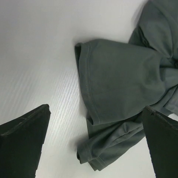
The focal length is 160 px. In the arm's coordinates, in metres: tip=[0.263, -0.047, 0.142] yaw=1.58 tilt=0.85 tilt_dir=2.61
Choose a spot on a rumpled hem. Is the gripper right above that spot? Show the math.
Rumpled hem: at (120, 92)
Spot straight below the gripper: (55, 89)
Error right in the picture ~ 0.127 m
Error up in the picture ~ -0.017 m
Picture right, in the arm's axes = (cos(yaw), sin(yaw)) = (cos(1.58), sin(1.58)) = (-0.009, 1.000)
Picture up, in the arm's axes = (-sin(yaw), cos(yaw)) = (-1.000, -0.009)
Move = error right * picture right + error up * picture up = 0.127 * (-0.009, 1.000) + (-0.017) * (-1.000, -0.009) = (0.016, 0.127) m
Target = tip + move = (0.263, -0.047) + (0.016, 0.127) = (0.279, 0.080) m
Length of the move = sqrt(0.016**2 + 0.127**2) = 0.128 m
Lined up (within 0.02 m)? 0.128 >= 0.02, so no
